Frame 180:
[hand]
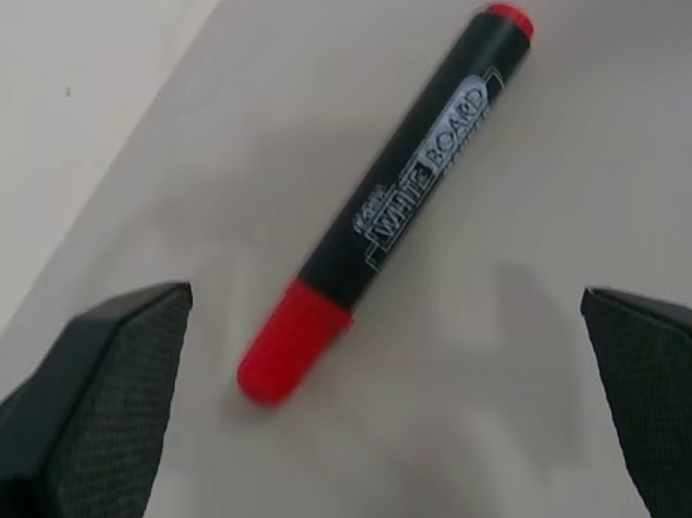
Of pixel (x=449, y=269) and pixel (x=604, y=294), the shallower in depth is pixel (x=604, y=294).
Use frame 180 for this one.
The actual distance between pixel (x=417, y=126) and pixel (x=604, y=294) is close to 3.4 inches.
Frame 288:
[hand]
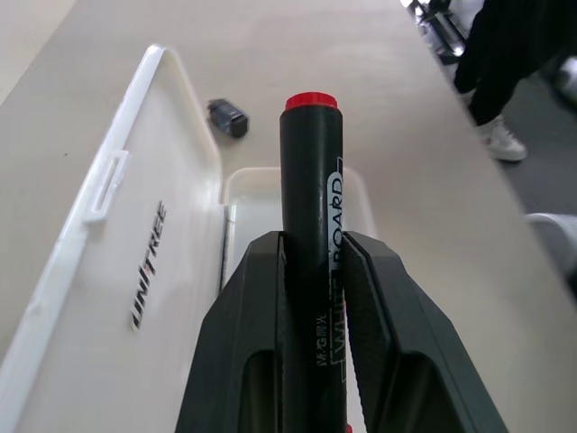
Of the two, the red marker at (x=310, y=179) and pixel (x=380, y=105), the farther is pixel (x=380, y=105).
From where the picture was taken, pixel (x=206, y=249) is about 7.4 inches away.
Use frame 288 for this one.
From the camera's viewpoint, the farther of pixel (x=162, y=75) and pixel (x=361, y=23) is pixel (x=361, y=23).
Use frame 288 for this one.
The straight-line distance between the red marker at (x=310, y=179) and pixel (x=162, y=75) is 4.0 inches.
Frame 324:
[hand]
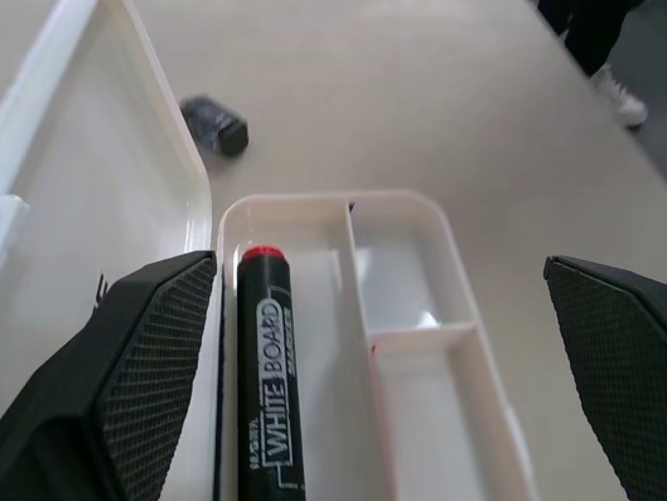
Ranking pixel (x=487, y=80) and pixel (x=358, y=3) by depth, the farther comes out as pixel (x=358, y=3).
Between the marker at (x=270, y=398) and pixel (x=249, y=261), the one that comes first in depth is the marker at (x=270, y=398).
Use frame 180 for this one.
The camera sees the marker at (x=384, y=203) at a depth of 6.7 inches.
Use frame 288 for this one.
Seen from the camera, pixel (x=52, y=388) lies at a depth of 3.1 inches.
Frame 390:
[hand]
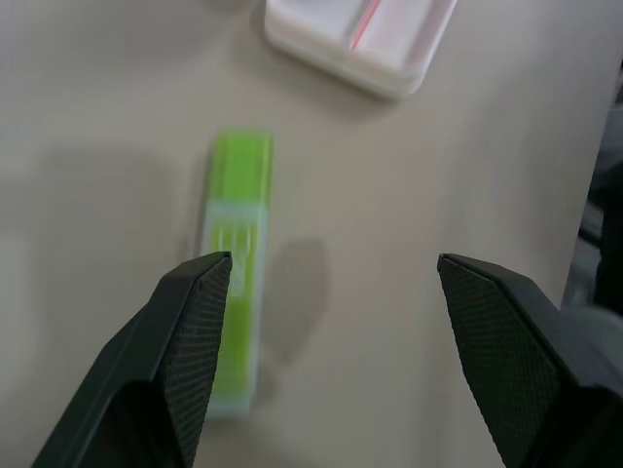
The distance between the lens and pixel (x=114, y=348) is 2.5 inches.
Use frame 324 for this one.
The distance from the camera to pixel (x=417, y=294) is 7.4 inches.
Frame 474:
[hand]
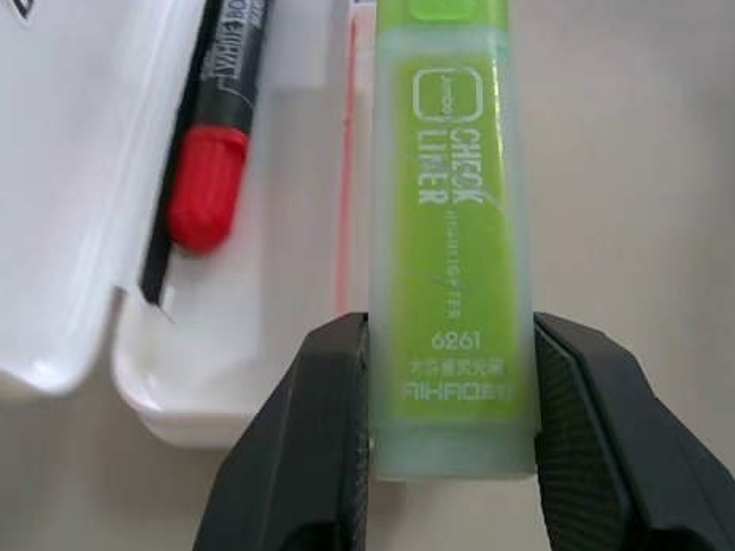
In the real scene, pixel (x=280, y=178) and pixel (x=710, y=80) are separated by 6.4 inches, point to point.
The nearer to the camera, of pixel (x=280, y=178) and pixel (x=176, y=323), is pixel (x=176, y=323).
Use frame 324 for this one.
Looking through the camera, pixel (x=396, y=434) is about 6.2 inches away.
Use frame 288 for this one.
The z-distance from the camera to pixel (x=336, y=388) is 3.6 inches.
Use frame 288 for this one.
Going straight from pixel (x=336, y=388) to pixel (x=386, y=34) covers 16.5 inches.
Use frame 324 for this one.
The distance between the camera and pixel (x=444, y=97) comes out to 10.9 inches.
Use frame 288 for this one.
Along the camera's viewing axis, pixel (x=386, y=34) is 16.0 inches out.
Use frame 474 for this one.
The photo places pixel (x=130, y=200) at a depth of 6.0 inches.
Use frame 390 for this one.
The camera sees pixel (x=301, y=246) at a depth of 6.8 inches.
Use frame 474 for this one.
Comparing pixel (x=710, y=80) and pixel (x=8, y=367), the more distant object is pixel (x=710, y=80).
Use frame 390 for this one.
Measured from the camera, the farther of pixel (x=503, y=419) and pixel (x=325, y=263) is pixel (x=325, y=263).
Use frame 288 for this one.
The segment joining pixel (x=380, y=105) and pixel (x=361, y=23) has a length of 6.6 inches.
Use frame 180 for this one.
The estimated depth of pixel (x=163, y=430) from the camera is 3.5 inches.
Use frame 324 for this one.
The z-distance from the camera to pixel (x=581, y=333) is 3.4 inches.
